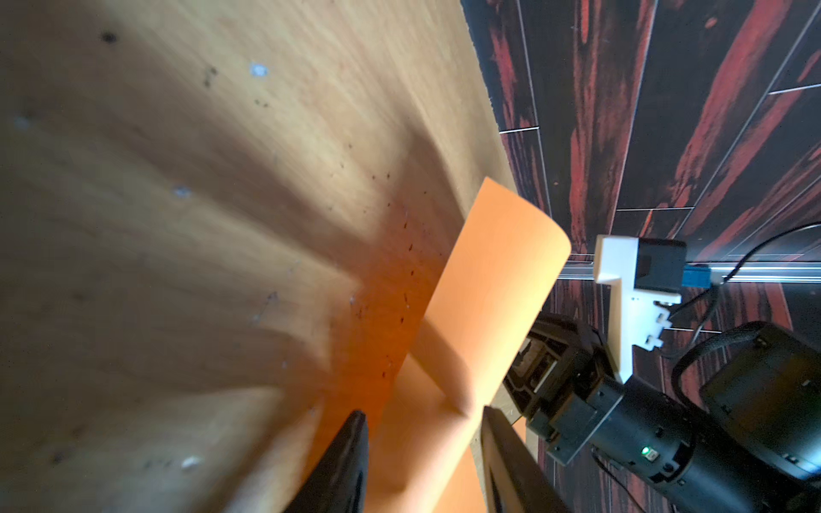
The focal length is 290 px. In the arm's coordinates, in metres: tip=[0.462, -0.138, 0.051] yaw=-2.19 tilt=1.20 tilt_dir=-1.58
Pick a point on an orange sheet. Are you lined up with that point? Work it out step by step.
Orange sheet: at (511, 250)
Going straight down, the gripper lands at: (335, 403)
Offset right in the image ≈ 0.015 m
Offset up in the image ≈ 0.053 m
Image right, in the arm's axes = (cos(yaw), sin(yaw)) = (cos(-2.19), sin(-2.19)) = (-0.580, -0.814)
Image up, in the arm's axes = (-sin(yaw), cos(yaw)) = (0.814, -0.580)
Move = offset right * image right + offset up * image up = 0.015 * (-0.580, -0.814) + 0.053 * (0.814, -0.580) = (0.034, -0.043) m
Target = tip + move = (0.462, -0.138) + (0.034, -0.043) = (0.496, -0.181) m
Distance to move = sqrt(0.034^2 + (-0.043)^2) = 0.055 m
Lined up (within 0.02 m)? 0.055 >= 0.02, so no
